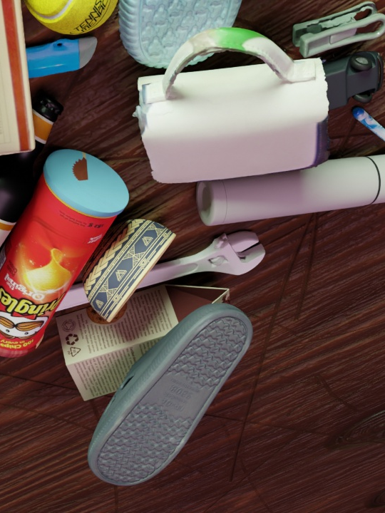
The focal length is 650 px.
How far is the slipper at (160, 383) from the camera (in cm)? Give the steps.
Opposite edges: (226, 303), (107, 483)
Physical span across the view ~ 25.1 cm
Apparent span = sqrt((226 - 107)**2 + (483 - 303)**2) = 216 px
Depth = focal length * physical span / apparent span = 650 * 25.1 / 216 = 75.5 cm
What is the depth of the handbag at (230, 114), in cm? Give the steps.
Opposite edges: (134, 113), (328, 113)
Physical span across the view ~ 15.1 cm
Apparent span = 328 - 134 = 194 px
Depth = focal length * physical span / apparent span = 650 * 15.1 / 194 = 50.6 cm
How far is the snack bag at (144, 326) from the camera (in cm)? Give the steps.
Opposite edges: (61, 351), (228, 300)
Physical span across the view ~ 21.4 cm
Apparent span = sqrt((228 - 61)**2 + (351 - 300)**2) = 175 px
Depth = focal length * physical span / apparent span = 650 * 21.4 / 175 = 79.5 cm
